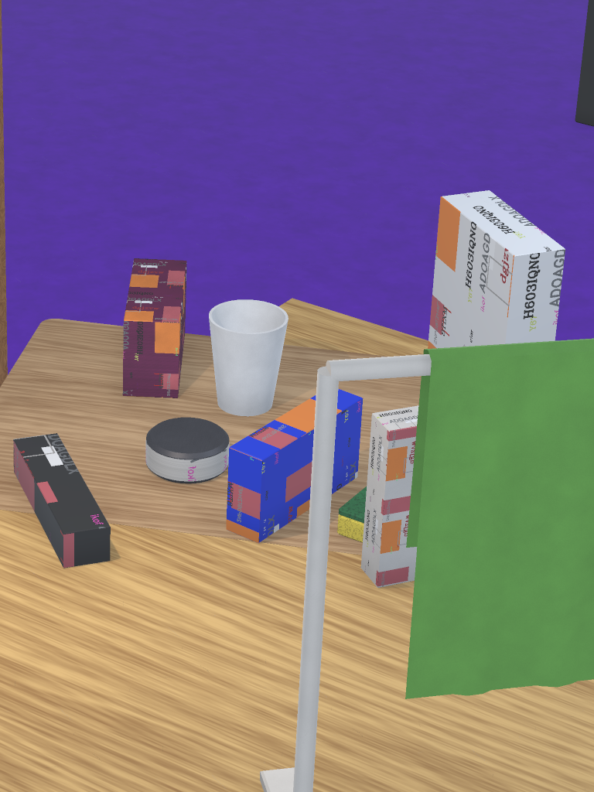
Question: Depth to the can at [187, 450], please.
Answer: 7.1 feet

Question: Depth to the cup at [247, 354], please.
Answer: 7.5 feet

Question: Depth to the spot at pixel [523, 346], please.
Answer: 5.0 feet

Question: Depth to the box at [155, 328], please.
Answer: 7.6 feet

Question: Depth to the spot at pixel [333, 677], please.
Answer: 6.2 feet

